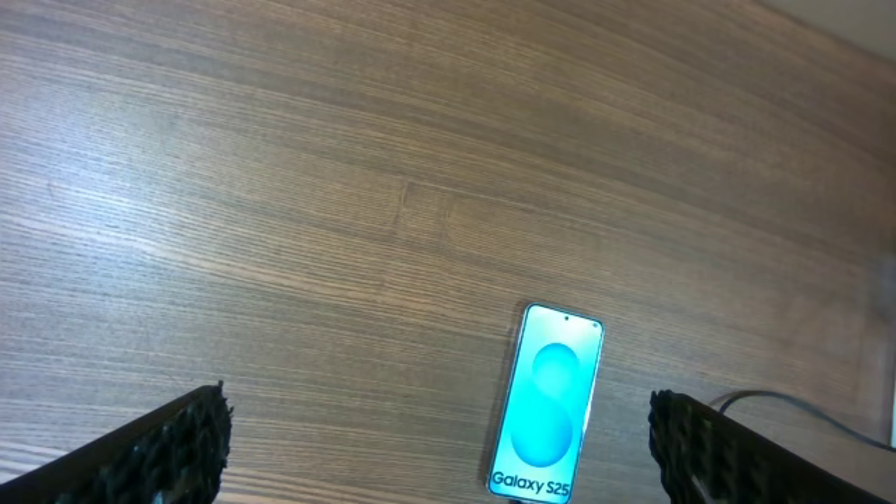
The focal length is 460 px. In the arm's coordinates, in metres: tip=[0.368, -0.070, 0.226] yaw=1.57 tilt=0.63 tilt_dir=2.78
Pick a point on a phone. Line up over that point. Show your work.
Phone: pixel (562, 335)
Going straight down, the gripper lands at: (362, 341)
Gap right in the image ≈ 0.155 m
Gap up in the image ≈ 0.003 m
Image right, in the arm's axes = (cos(yaw), sin(yaw)) = (cos(1.57), sin(1.57)) = (0.001, 1.000)
Image up, in the arm's axes = (-sin(yaw), cos(yaw)) = (-1.000, 0.001)
Move = gap right × image right + gap up × image up = 0.155 × (0.001, 1.000) + 0.003 × (-1.000, 0.001) = (-0.003, 0.155) m
Target = tip + move = (0.368, -0.070) + (-0.003, 0.155) = (0.365, 0.085) m
Distance to move = √((-0.003)² + 0.155²) = 0.155 m
Already lined up (within 0.02 m)? 0.155 ≥ 0.02, so no
